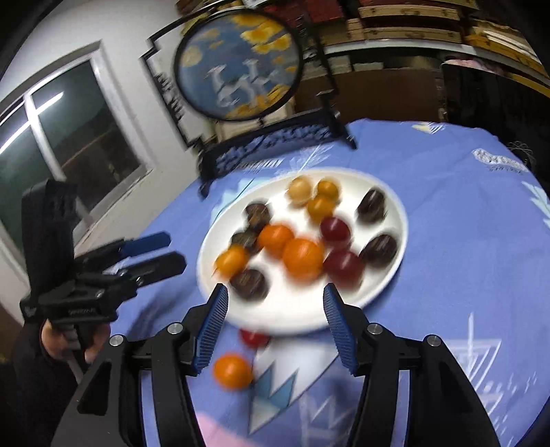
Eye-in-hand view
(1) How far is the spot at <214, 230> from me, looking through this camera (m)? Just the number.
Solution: 0.299
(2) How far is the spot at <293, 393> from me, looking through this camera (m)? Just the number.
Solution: 0.144
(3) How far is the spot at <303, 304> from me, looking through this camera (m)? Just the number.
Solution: 0.200
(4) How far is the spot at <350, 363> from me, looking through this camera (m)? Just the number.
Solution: 0.068
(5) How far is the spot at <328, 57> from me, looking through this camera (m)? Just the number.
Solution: 0.833
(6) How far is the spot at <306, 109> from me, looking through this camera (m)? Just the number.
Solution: 1.079
